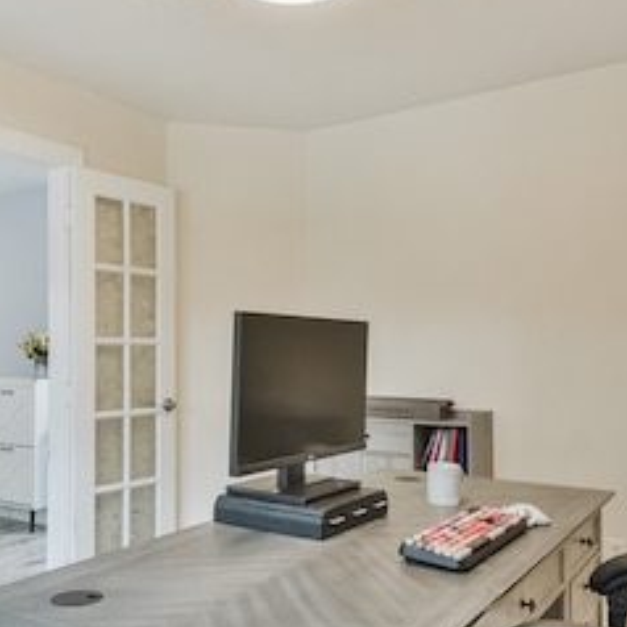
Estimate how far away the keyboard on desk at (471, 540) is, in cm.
156.4
